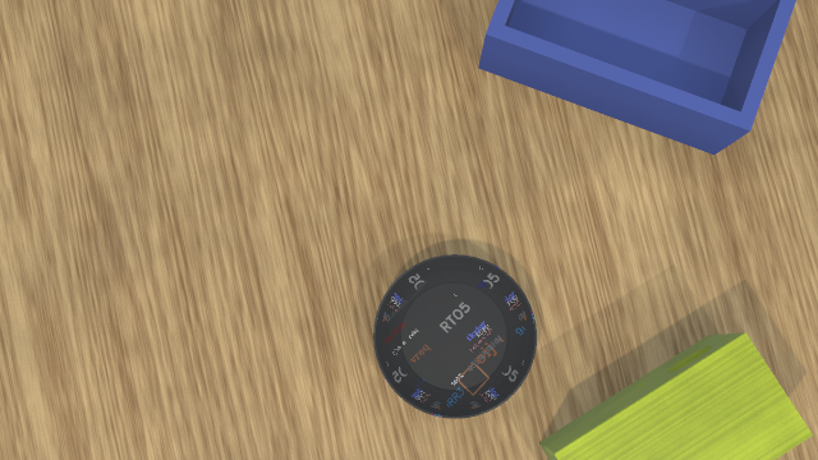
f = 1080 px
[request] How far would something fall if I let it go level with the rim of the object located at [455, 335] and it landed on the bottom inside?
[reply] ~1.7 centimetres.
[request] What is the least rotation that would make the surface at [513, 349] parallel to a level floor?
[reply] ~46 degrees.
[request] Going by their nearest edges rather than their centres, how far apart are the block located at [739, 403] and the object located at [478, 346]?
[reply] ~3.0 centimetres.
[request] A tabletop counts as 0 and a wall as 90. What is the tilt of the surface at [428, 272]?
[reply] ~51 degrees.
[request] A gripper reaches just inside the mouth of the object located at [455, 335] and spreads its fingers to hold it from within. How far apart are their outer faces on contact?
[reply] ~8.4 centimetres.
